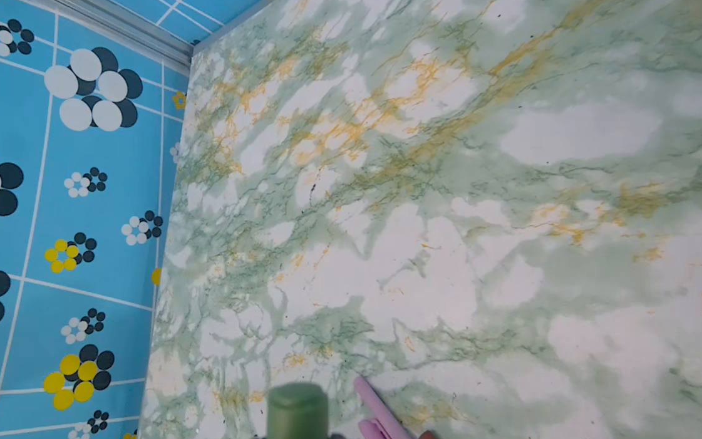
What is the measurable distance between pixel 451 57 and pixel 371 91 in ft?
0.26

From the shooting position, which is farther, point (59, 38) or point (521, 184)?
point (59, 38)

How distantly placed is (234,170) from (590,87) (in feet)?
1.27

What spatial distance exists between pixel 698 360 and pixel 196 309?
0.48 metres

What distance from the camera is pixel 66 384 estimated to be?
0.57 meters

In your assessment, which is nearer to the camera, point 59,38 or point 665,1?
point 665,1

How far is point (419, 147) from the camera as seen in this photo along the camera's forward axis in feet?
1.19

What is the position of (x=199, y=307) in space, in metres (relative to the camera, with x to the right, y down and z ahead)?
(-0.200, 0.109, 0.530)

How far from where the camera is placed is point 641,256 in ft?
0.85

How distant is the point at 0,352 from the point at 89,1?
0.51 meters

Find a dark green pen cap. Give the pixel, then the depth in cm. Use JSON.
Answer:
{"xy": [295, 428], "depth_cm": 7.9}

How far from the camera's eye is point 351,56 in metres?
0.43

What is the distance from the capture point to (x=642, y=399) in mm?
246

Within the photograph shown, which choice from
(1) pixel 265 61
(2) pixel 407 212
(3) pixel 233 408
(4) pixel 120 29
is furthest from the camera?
(4) pixel 120 29

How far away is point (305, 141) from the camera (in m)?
0.45

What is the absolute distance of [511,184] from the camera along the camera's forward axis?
310mm

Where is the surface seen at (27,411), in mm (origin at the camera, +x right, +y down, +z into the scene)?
(-459, 256, 531)

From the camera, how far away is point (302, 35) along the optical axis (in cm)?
49.2
